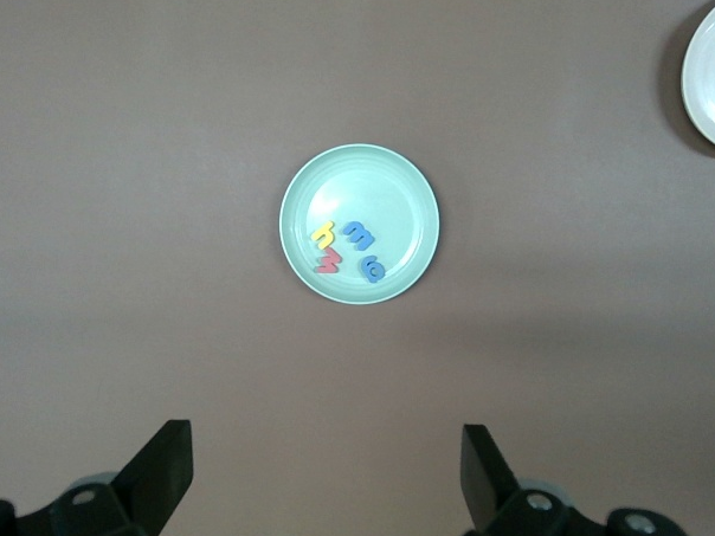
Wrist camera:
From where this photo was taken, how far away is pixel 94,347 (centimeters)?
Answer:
Roughly 62.9 cm.
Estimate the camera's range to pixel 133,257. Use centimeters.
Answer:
Maybe 61.4 cm.
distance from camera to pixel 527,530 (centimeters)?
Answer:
9.5 cm from the camera.
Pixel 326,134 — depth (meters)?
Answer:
It's about 0.588 m away.
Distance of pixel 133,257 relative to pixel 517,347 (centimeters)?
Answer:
Approximately 52.9 cm.
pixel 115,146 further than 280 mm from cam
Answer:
yes
